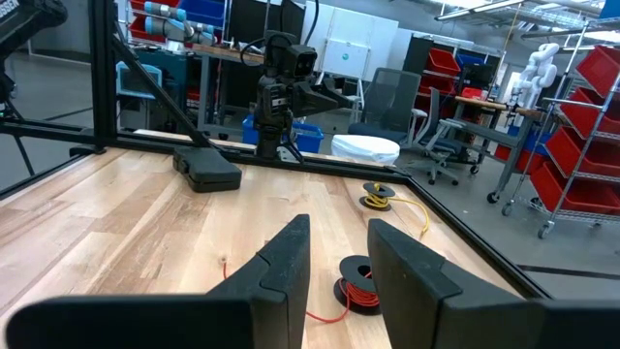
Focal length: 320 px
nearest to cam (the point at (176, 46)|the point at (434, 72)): the point at (176, 46)
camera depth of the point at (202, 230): 45 centimeters
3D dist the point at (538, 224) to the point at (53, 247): 352 centimeters
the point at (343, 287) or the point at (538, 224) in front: the point at (343, 287)
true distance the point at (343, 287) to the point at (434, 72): 427 centimeters
